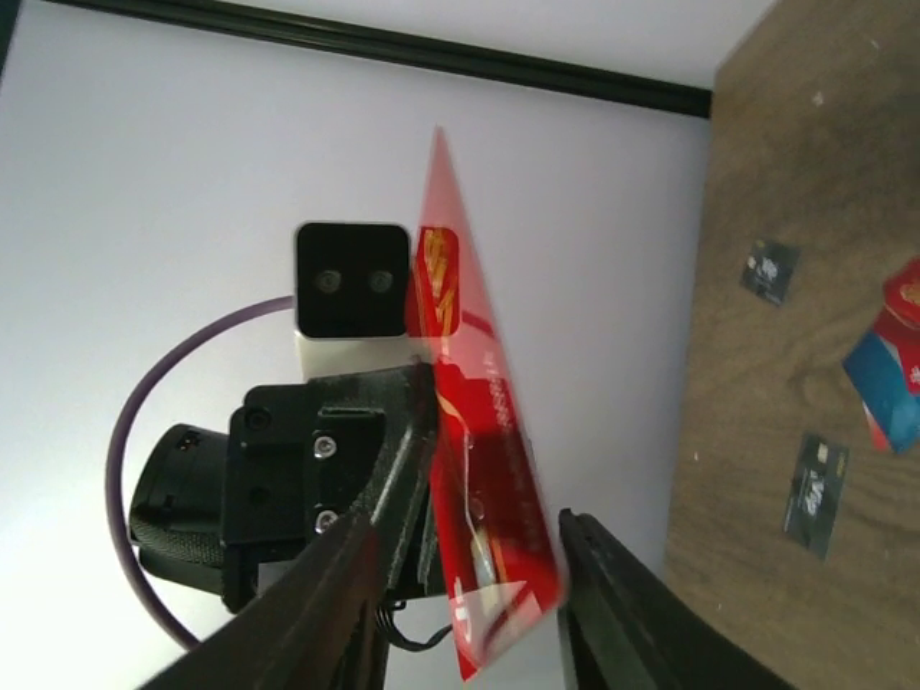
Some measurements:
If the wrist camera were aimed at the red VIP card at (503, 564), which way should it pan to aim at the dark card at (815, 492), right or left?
Right.
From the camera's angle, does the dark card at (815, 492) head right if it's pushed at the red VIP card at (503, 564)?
No.
